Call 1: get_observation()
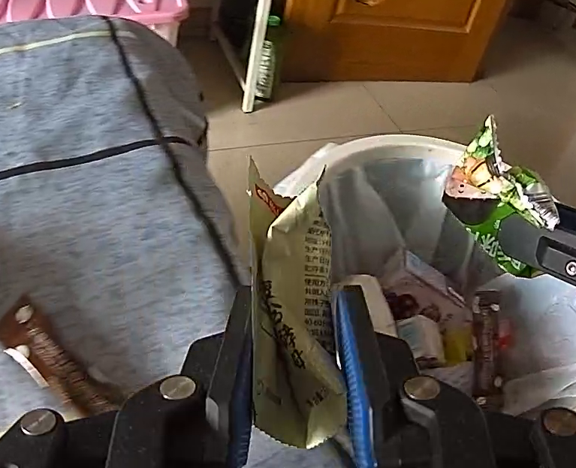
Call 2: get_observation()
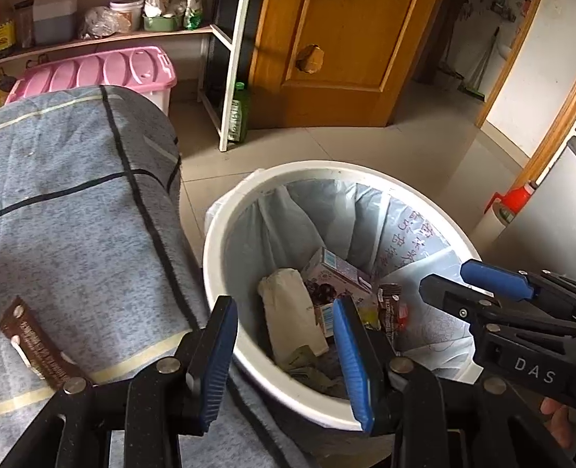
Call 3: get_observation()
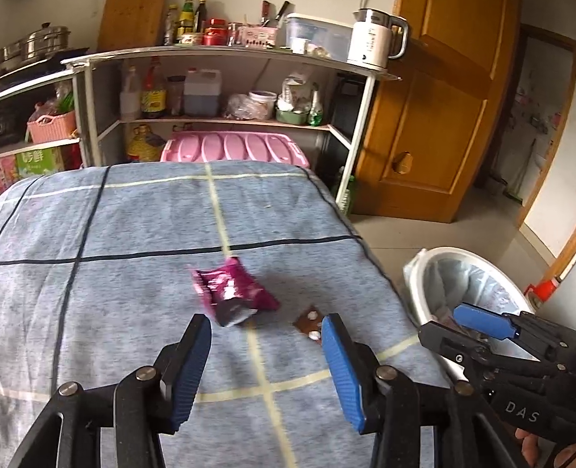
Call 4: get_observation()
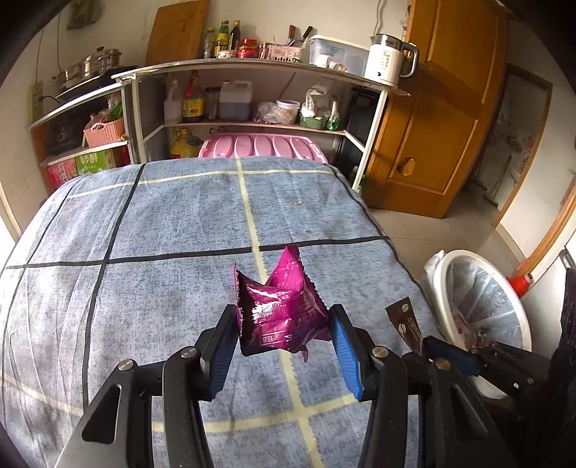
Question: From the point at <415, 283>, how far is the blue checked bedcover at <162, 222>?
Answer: 296 mm

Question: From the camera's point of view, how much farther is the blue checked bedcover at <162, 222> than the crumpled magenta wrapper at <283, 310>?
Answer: 128 mm

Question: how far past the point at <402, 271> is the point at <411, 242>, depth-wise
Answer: 896 mm

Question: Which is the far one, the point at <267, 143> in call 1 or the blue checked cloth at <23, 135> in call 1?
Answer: The point at <267, 143> in call 1

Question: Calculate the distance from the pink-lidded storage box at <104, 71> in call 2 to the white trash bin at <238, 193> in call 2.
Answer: 866 mm

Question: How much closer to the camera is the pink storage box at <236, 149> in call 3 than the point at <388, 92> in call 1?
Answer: 385 mm

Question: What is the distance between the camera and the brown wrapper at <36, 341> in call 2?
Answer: 131 mm

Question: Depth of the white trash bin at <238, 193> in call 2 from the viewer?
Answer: 255 mm

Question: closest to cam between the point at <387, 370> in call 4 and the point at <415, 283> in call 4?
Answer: The point at <387, 370> in call 4

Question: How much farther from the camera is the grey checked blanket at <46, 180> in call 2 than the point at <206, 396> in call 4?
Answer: 150 mm

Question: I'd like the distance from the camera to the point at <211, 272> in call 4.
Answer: 193 mm

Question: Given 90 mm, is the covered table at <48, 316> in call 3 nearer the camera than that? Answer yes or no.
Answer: No

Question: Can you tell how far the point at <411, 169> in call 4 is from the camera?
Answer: 1081 mm

